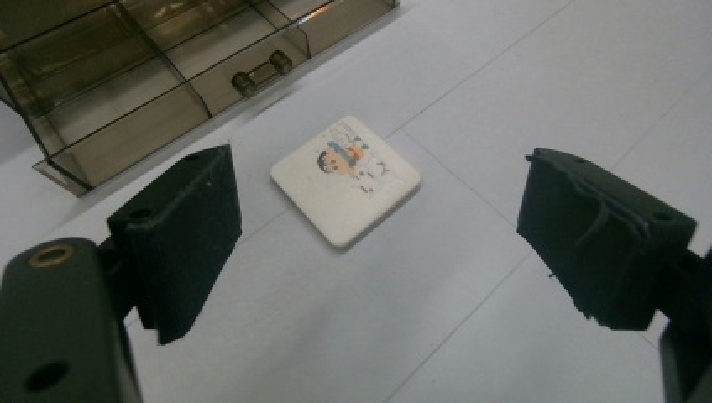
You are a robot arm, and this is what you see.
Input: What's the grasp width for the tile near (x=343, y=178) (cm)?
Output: 5.6
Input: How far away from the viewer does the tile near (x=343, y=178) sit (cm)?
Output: 18.1
